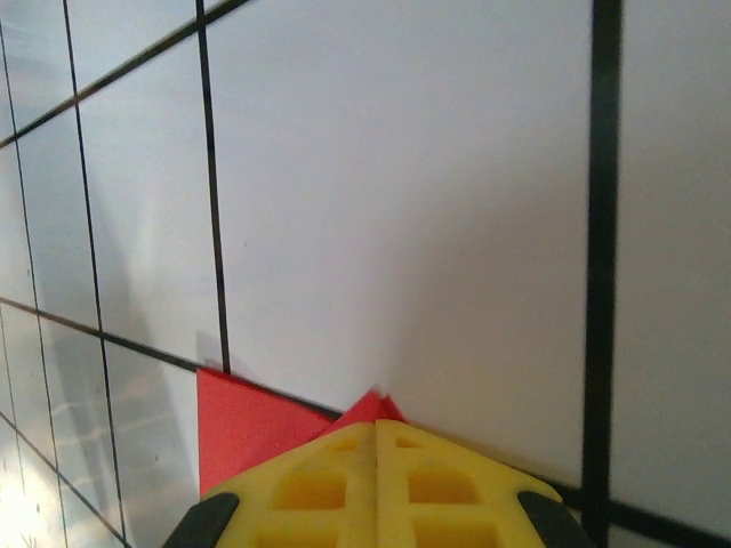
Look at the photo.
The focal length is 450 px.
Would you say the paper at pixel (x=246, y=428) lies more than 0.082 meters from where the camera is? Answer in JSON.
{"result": true}

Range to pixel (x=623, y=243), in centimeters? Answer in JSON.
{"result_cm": 6.2}

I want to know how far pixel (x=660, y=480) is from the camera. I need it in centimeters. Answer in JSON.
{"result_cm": 6.2}

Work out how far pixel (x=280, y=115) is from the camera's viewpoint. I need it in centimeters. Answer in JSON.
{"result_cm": 10.5}

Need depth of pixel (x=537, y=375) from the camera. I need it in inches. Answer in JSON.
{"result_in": 2.8}

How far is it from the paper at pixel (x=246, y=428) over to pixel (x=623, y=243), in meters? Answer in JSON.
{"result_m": 0.106}

